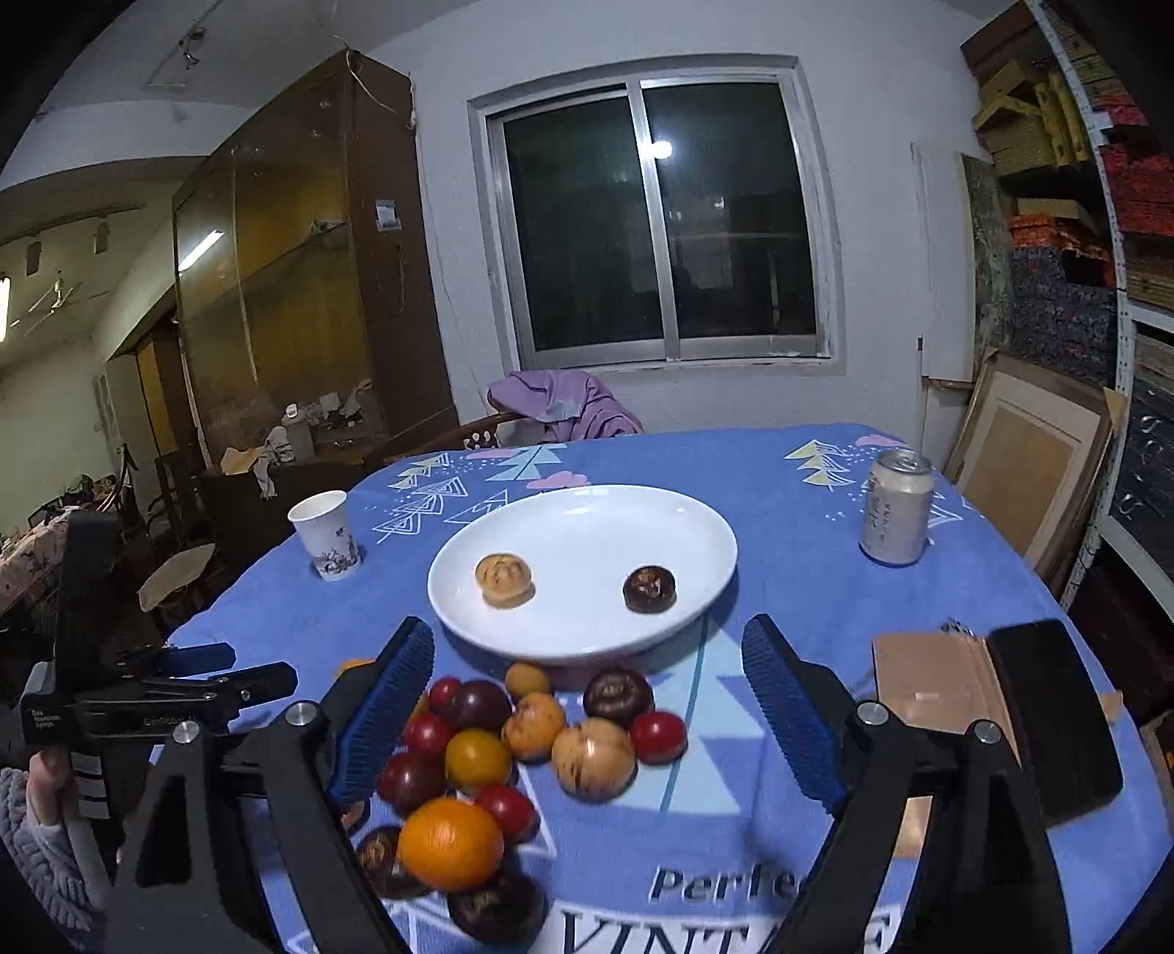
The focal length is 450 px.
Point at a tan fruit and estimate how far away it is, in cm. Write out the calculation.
Location: (505, 577)
Opposite edges: (496, 554), (513, 606)
Size in the image = √((513 - 496)² + (606 - 554)²) = 55 px
Actual size ≈ 4.6 cm
Distance from the camera = focal length · actual size / size in the image = 450 · 4.6 / 55 = 37.6 cm
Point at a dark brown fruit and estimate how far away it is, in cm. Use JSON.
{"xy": [650, 589], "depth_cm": 32.4}
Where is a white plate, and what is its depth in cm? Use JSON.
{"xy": [683, 529], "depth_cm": 42.0}
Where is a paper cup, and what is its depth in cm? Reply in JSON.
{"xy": [325, 536], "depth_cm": 41.9}
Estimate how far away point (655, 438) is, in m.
0.68
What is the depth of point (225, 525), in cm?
141.5
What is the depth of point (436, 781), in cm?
19.5
